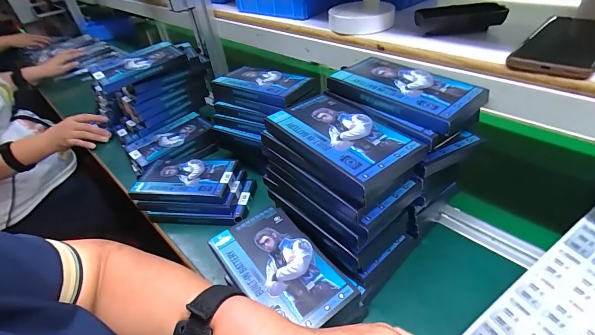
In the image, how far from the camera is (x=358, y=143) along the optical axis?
0.346 meters

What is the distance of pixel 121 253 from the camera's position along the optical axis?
0.311 m

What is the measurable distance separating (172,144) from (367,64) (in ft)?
1.322

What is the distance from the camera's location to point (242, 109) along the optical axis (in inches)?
22.26

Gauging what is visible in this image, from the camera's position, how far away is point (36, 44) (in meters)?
1.240

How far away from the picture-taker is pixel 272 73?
594 millimetres

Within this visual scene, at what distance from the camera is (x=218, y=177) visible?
541 millimetres

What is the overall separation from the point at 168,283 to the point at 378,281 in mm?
251

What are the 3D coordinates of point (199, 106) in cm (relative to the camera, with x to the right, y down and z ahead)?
(-22.6, -14.1, 74.4)

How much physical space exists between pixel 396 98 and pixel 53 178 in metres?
0.969

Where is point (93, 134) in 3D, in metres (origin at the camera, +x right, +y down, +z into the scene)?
(-0.470, -0.076, 0.743)

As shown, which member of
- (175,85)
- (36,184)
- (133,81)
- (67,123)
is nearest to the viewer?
(133,81)

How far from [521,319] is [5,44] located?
1706 millimetres

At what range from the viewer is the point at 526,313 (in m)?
0.347

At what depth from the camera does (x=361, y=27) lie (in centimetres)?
47.2

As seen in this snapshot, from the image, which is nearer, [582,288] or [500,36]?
[582,288]

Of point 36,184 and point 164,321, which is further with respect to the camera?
point 36,184

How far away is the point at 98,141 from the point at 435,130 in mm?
732

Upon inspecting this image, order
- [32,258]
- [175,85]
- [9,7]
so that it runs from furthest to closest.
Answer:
1. [9,7]
2. [175,85]
3. [32,258]

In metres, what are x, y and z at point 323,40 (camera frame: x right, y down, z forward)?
(0.041, -0.203, 0.517)

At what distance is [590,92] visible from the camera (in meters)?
0.312

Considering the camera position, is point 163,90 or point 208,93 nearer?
point 163,90

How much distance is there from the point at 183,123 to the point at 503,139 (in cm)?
60.7
